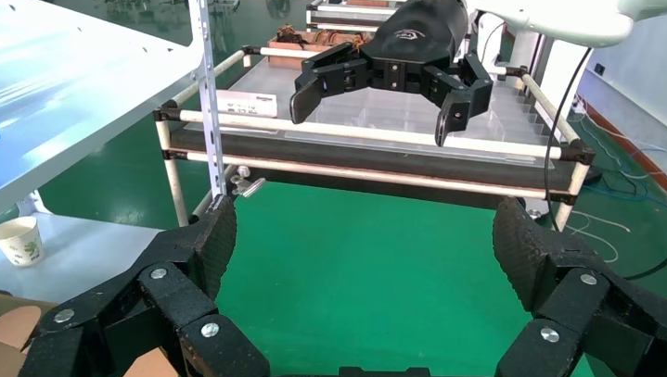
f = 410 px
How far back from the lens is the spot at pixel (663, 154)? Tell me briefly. 229.8 cm.
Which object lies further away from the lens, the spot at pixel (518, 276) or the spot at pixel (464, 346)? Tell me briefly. The farther one is the spot at pixel (464, 346).
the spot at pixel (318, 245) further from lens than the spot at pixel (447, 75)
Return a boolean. true
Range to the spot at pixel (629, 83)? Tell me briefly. Its depth is about 264.4 cm.
